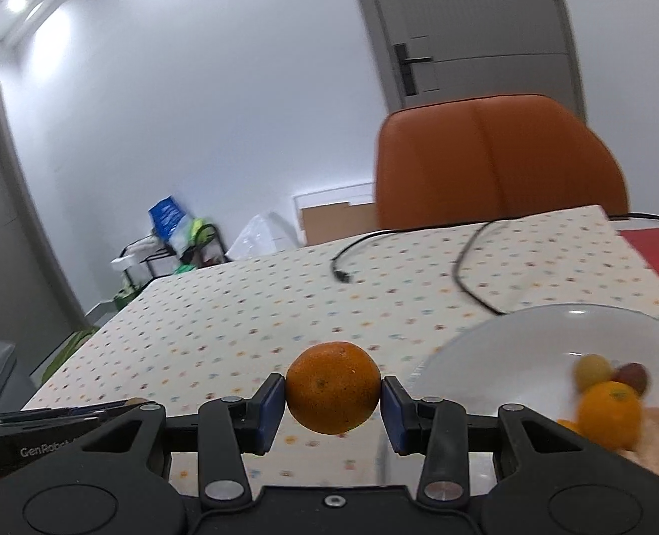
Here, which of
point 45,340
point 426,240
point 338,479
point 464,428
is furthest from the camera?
point 45,340

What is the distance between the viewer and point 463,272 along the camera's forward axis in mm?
359

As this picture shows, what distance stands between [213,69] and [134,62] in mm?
529

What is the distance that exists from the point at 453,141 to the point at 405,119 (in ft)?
0.28

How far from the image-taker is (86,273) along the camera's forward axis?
2.38 metres

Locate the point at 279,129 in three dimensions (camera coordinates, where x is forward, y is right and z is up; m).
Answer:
(1.656, -0.233, 0.646)

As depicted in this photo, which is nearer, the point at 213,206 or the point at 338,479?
the point at 338,479

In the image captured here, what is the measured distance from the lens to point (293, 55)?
148.2 centimetres

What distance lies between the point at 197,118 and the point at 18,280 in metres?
1.75

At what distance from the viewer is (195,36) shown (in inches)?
59.25

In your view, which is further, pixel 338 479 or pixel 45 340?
pixel 45 340

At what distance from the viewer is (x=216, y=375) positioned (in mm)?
312

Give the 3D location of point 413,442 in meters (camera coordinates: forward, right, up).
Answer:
(0.088, 0.022, -0.045)

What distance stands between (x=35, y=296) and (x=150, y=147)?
1.44 metres

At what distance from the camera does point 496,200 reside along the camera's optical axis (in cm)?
58.9

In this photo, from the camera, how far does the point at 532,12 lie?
1.13 metres

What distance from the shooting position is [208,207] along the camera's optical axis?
1927 millimetres

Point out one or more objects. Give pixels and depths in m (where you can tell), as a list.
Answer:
- red fruit (632, 376): 0.154 m
- clear glass bowl (499, 342)
